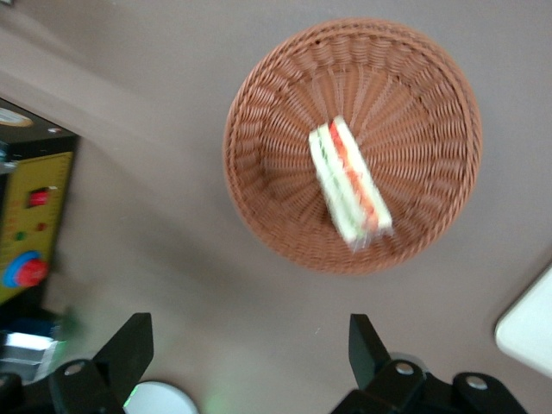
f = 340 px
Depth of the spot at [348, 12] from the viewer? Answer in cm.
38.9

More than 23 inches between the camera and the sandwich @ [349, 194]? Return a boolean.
false

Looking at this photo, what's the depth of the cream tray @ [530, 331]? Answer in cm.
47.0

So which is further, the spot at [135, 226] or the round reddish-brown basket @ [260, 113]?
spot at [135, 226]

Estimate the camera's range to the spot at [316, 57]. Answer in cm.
38.2

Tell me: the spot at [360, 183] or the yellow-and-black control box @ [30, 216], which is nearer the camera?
spot at [360, 183]

